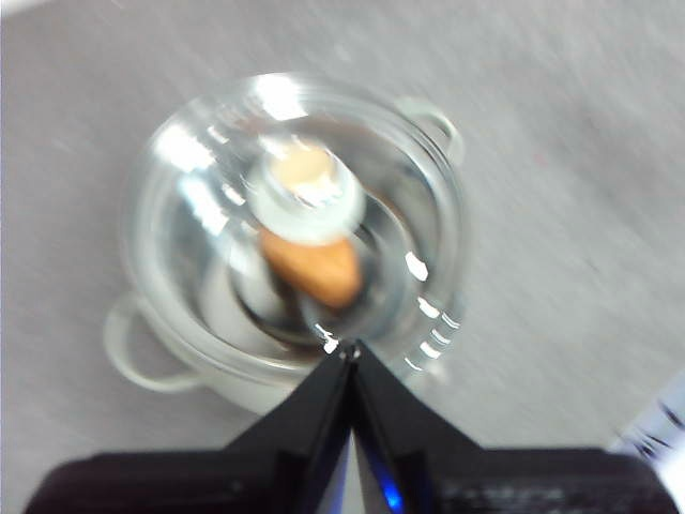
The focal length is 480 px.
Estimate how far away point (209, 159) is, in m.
0.38
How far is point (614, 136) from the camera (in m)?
0.58
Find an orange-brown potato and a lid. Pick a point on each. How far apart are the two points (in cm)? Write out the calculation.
Orange-brown potato: at (316, 268), depth ≈ 36.7 cm
Lid: at (204, 194), depth ≈ 39.2 cm
Difference in the image plane ≈ 10.9 cm
Depth difference = 39.2 - 36.7 = 2.5 cm
Total distance = sqrt(difference in the image plane^2 + depth difference^2) = sqrt(10.9^2 + 2.5^2) = 11.2 cm
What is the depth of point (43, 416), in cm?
41.1
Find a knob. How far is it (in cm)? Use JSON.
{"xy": [304, 190], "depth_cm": 29.3}
